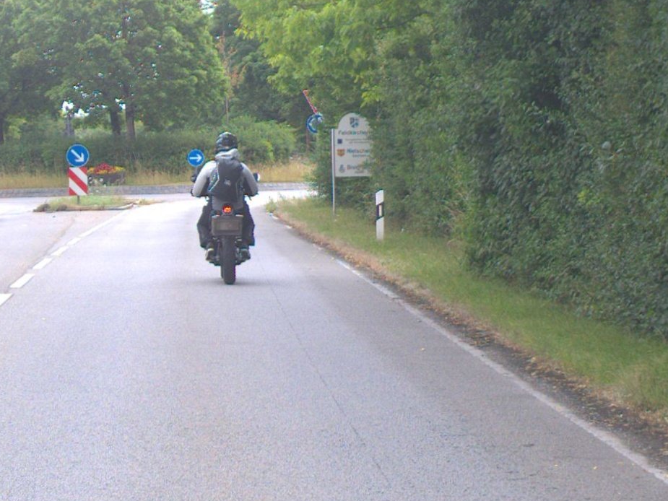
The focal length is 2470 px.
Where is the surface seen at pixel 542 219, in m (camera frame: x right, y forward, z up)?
(2.17, 25.86, 0.32)

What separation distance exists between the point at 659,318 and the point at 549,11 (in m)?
5.17

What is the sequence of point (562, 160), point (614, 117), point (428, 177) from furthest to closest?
point (428, 177)
point (562, 160)
point (614, 117)

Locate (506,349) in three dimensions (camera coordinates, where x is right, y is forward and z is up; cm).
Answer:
(136, 1969, -77)

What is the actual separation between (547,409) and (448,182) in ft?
89.4

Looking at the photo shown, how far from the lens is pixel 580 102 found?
23.4 m

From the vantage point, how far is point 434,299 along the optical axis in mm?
26078

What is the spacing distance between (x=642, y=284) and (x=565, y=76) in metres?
4.01

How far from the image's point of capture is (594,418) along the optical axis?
1470cm

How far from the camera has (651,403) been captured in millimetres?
15079

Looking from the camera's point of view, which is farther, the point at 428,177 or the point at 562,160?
the point at 428,177

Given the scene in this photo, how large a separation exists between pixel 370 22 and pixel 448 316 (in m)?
18.1

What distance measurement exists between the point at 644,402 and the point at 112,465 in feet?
14.2

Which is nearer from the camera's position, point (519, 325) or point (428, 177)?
point (519, 325)

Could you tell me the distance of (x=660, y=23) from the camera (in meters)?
19.1

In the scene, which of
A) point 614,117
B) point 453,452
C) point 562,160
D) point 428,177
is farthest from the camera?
point 428,177

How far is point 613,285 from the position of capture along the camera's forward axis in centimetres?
2202

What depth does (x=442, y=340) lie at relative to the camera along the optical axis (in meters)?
20.7

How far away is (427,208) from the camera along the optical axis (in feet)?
157

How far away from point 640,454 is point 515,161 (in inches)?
522

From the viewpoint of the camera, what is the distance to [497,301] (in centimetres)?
2438

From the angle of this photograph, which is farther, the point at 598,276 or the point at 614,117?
the point at 598,276

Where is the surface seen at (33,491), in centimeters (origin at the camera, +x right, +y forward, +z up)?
(-135, 1113, -108)
